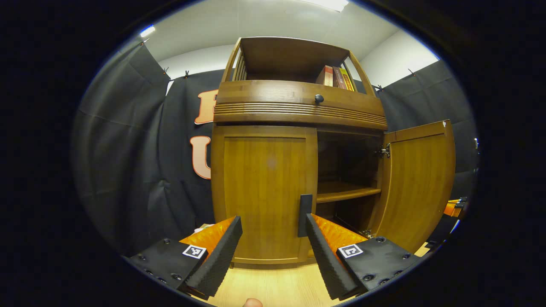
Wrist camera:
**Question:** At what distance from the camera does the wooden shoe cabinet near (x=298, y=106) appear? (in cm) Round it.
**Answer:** 35 cm

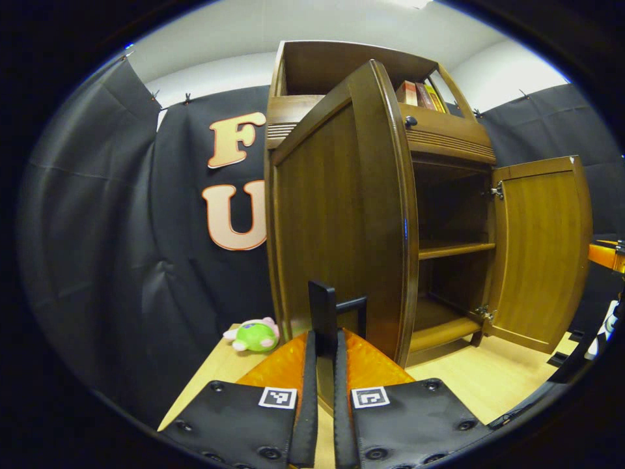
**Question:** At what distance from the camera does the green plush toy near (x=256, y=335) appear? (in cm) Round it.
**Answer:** 60 cm

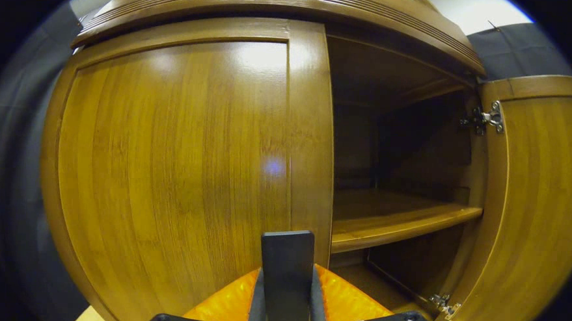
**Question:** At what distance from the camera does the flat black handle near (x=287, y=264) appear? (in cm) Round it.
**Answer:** 11 cm

